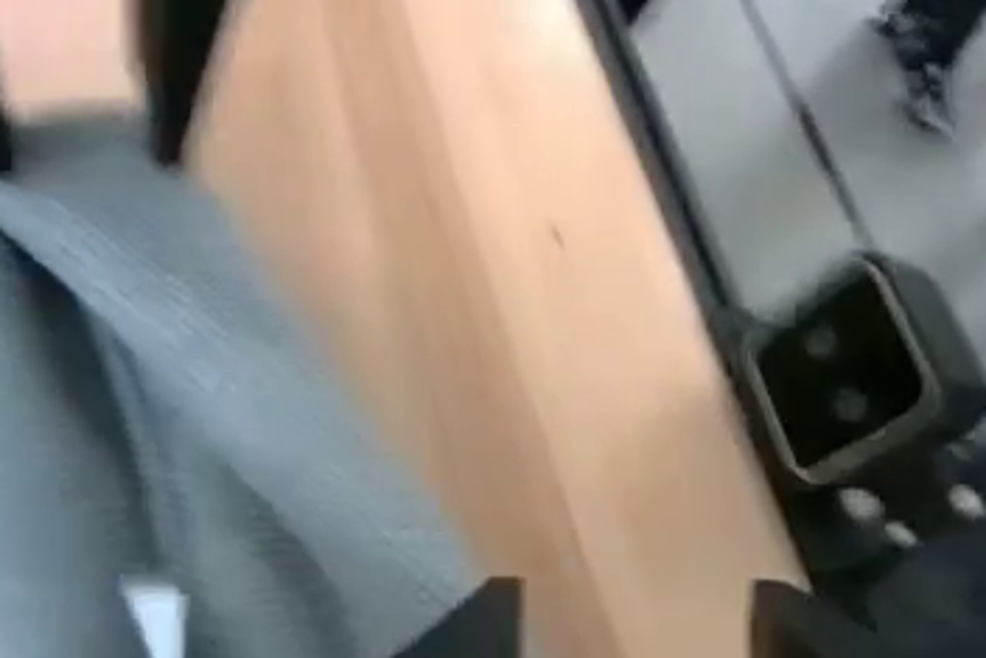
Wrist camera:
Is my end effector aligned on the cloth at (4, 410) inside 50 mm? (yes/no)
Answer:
no
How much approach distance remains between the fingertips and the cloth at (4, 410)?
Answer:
3.3 cm
